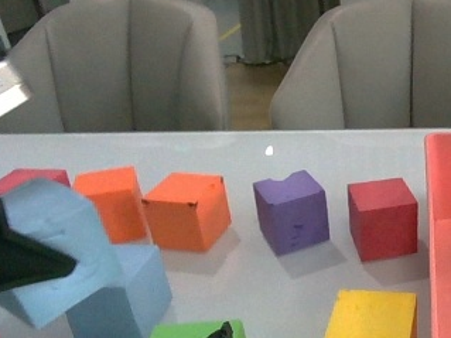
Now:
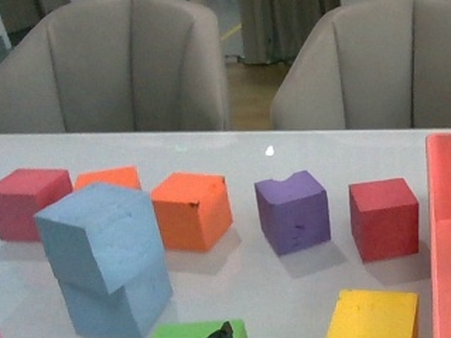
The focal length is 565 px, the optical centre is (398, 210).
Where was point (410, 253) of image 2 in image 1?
[409, 253]
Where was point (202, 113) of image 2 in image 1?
[201, 113]
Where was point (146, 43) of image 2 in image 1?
[145, 43]
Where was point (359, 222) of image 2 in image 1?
[358, 222]
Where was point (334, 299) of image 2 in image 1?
[332, 299]
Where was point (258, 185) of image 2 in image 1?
[256, 185]
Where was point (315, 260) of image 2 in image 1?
[314, 260]
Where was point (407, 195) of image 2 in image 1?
[406, 195]
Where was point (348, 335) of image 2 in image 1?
[346, 336]
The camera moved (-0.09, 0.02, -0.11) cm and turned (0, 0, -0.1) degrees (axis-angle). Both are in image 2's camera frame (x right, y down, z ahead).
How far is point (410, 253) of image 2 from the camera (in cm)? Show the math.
Same point in image 1: (409, 253)
Lens distortion: small
Without the rotation = (409, 253) rotated by (0, 0, 0.1) degrees = (409, 253)
Shift in x = 409 - 410 = -1 px, too small to triangulate
Estimated depth ≈ 58.2 cm
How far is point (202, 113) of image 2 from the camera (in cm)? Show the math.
Same point in image 1: (201, 113)
Lens distortion: small
Without the rotation = (201, 113) rotated by (0, 0, 0.1) degrees = (201, 113)
Shift in x = 201 - 202 = -1 px, too small to triangulate
Estimated depth ≈ 101.0 cm
